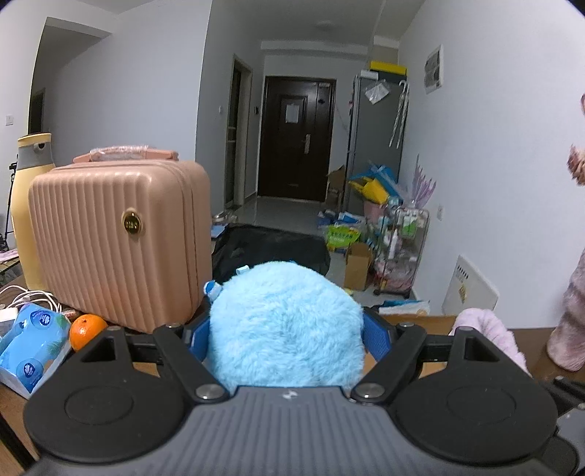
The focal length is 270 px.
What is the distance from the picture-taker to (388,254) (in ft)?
6.162

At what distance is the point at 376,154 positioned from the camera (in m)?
2.616

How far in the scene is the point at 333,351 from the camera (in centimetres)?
11.0

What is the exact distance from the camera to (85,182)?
0.855 ft

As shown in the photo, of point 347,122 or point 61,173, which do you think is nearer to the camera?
point 61,173

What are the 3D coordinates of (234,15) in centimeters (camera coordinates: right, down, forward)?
(-67.0, -269.4, 233.5)

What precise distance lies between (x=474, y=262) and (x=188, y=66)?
2.748m

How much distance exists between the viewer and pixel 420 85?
1917 mm

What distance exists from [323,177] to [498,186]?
146.76 inches

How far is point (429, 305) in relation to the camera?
4.975ft

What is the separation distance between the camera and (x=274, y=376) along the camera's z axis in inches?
3.80

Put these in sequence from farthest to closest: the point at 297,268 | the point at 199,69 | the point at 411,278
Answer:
the point at 199,69, the point at 411,278, the point at 297,268

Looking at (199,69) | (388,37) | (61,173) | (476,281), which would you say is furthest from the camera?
(388,37)

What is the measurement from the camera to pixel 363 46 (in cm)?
334.4

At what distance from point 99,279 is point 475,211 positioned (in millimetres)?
1435

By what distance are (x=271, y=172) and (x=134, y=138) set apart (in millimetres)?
2579

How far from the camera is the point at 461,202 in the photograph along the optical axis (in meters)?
1.275

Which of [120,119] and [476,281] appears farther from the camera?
[120,119]

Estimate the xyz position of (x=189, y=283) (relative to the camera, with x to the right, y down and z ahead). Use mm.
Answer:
(-137, 53, 351)

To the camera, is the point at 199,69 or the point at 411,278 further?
the point at 199,69

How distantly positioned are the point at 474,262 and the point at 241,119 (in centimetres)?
351.5

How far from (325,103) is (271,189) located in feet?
5.709

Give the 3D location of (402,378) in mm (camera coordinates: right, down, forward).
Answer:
(31, 38, 66)
